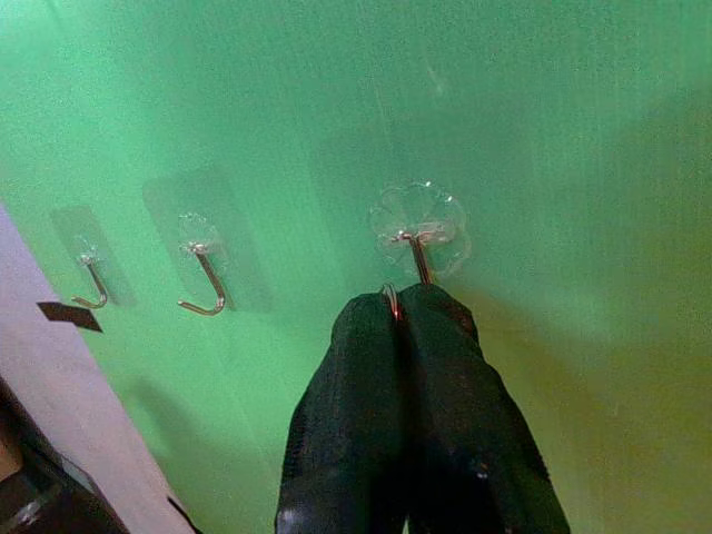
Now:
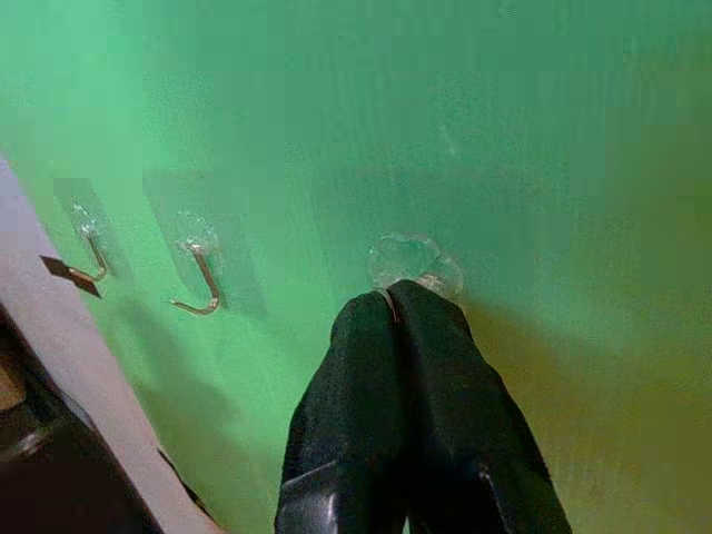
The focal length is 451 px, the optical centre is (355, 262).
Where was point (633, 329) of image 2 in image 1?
[632, 230]
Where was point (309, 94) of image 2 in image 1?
[301, 63]
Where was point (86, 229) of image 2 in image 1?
[85, 256]
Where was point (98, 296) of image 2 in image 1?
[99, 330]
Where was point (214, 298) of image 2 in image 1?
[220, 298]
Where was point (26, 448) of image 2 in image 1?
[25, 518]
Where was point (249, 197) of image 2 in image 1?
[249, 182]
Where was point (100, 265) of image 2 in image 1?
[101, 293]
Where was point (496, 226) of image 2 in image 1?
[490, 155]
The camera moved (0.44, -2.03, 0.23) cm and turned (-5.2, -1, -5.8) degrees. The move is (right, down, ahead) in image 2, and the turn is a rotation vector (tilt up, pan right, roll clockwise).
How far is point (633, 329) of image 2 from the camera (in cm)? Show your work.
Match in image 1: (632, 230)
Lens distortion: small
Without the rotation = (632, 230) rotated by (5.2, 1, 5.8) degrees = (649, 217)
Parallax in y = 217 - 329 = -112 px
Pixels from centre = 217 - 262 = -45 px
Depth = (focal length * move down - pixels from centre * move ahead) / parallax = (451 * (-2.03) - (-45) * 0.23) / (-112) = (-915.53 - (-10.35)) / (-112) = -905.18 / (-112) = 8.1 cm
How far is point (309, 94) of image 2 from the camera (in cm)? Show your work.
Match in image 1: (301, 63)
Lens distortion: small
Without the rotation = (301, 63) rotated by (5.2, 1, 5.8) degrees = (330, 8)
Parallax in y = 8 - 94 = -86 px
Pixels from centre = 8 - 262 = -254 px
Depth = (focal length * move down - pixels from centre * move ahead) / parallax = (451 * (-2.03) - (-254) * 0.23) / (-86) = (-915.53 - (-58.42)) / (-86) = -857.11 / (-86) = 10.0 cm
